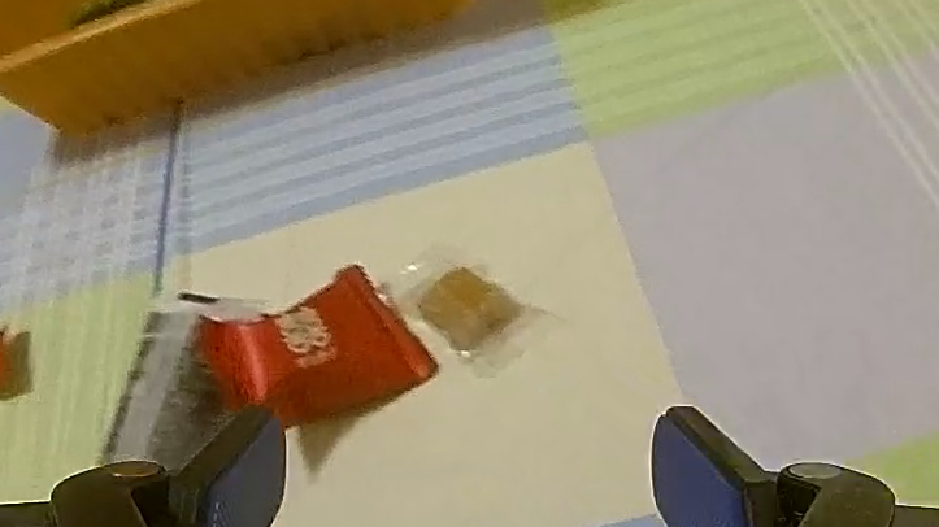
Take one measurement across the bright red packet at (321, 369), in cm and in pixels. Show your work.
Real span ≈ 3.7 cm
Opposite edges: (297, 303), (338, 414)
Apparent span = √((338 - 297)² + (414 - 303)²) = 118 px
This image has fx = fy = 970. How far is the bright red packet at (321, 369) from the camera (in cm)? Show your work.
Depth = focal length × real span / apparent span = 970 × 3.7 / 118 = 30.4 cm
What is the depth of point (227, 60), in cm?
42.5
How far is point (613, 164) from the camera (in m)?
0.341
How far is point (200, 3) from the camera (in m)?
0.377
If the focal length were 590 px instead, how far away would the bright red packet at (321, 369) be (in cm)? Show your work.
Depth = focal length × real span / apparent span = 590 × 3.7 / 118 = 18.5 cm
